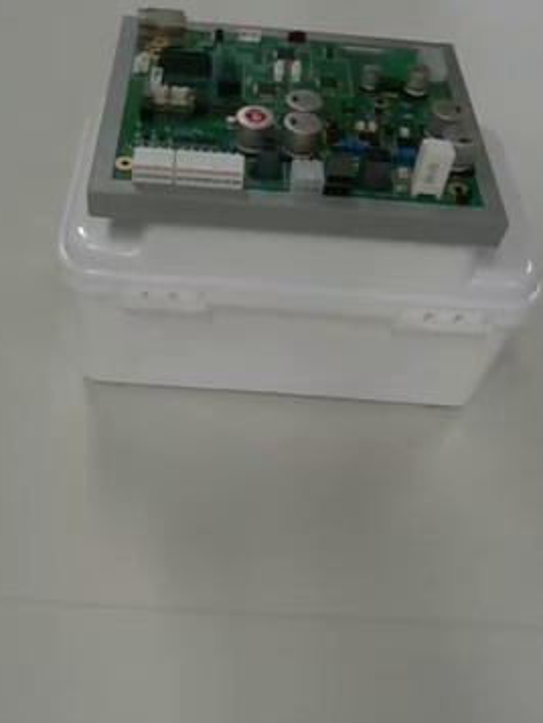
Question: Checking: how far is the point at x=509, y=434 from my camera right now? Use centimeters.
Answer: About 48.6 centimeters

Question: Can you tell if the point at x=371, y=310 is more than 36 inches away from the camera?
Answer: No

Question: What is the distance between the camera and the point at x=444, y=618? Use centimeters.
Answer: About 40.3 centimeters

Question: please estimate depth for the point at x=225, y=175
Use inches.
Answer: About 14.3 inches

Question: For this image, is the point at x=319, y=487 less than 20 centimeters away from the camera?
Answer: No

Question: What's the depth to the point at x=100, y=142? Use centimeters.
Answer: About 37.9 centimeters

